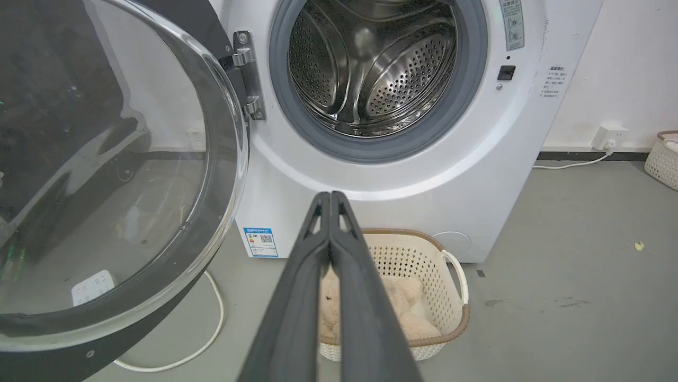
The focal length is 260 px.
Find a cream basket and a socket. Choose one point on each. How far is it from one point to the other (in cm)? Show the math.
Cream basket: pixel (408, 253), depth ≈ 59.2 cm
Socket: pixel (610, 133), depth ≈ 93.4 cm
Difference across the image ≈ 95.4 cm
Depth difference = 93.4 - 59.2 = 34.2 cm
Distance = √(difference across the image² + depth difference²) = √(95.4² + 34.2²) = 101.3 cm
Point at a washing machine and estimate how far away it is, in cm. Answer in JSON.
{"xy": [415, 122], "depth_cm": 48.4}
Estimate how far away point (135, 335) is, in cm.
31.1
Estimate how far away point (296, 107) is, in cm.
44.9
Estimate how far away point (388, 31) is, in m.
0.68
